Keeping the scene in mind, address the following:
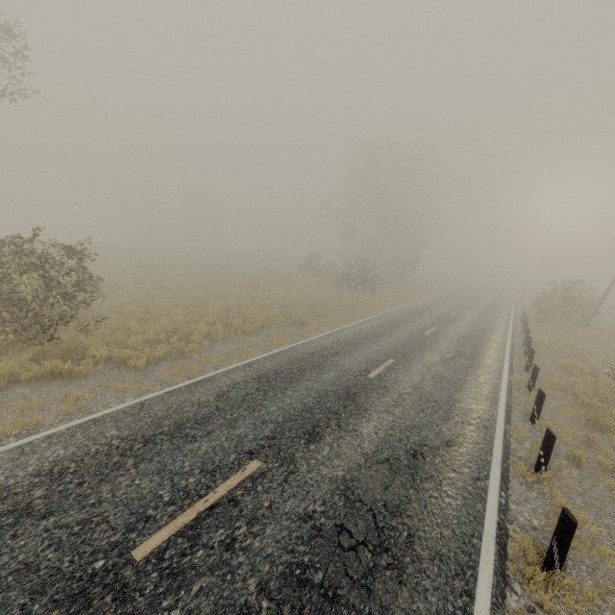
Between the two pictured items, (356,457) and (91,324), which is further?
(91,324)

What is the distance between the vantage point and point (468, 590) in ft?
12.9

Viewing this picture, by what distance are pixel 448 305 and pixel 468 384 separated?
18086 mm

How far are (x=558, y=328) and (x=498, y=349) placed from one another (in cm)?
1206

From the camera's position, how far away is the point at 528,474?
6.36 metres

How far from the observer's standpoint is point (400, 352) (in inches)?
497

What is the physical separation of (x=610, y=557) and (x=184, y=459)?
702 cm

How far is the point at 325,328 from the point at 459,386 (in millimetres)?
7059

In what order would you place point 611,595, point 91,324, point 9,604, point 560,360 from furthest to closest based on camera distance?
1. point 560,360
2. point 91,324
3. point 611,595
4. point 9,604

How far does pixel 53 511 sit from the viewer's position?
13.9 feet

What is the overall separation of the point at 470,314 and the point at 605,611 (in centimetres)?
2131

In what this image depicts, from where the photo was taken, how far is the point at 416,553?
431 cm

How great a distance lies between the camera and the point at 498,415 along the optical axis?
8.58 metres

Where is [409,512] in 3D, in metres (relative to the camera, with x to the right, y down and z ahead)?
(1.65, 3.30, 4.95)

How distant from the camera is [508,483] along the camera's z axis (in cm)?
612

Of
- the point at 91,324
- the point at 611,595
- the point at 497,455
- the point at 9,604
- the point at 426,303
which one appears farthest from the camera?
the point at 426,303

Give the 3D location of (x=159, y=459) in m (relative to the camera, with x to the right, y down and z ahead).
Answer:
(-2.60, 2.67, 5.39)

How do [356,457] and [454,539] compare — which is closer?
[454,539]

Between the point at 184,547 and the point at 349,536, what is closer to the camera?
the point at 184,547

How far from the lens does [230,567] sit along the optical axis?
12.4 ft

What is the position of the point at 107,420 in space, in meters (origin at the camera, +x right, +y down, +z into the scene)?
(-4.18, 2.36, 6.42)

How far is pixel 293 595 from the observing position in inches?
141
